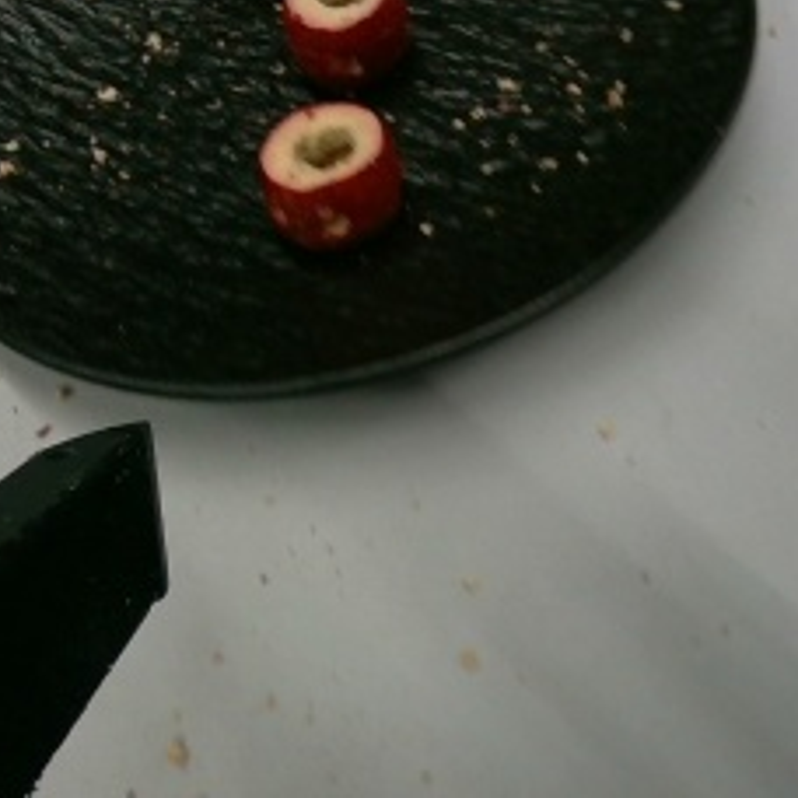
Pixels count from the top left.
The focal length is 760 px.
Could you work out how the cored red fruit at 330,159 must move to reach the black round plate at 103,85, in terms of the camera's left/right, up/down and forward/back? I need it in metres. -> left by 0.068, then up by 0.032, then forward by 0.043
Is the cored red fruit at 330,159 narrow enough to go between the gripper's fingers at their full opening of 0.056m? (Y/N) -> Y
